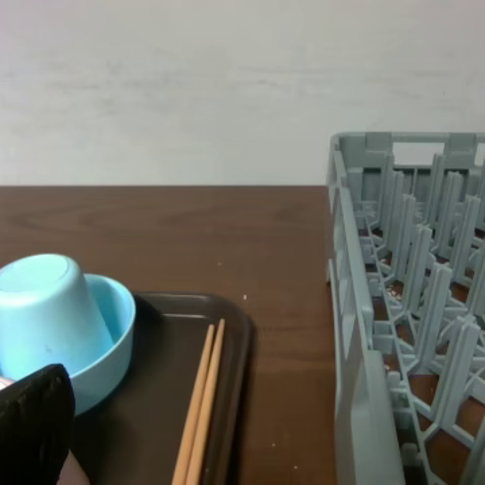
1. Would it be wrong to say the gripper is to the right of the light-blue cup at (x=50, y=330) in the wrist camera image?
no
2. If the image centre were the origin and the x-axis pointed left, would the light-blue cup's x value be negative or positive?
positive
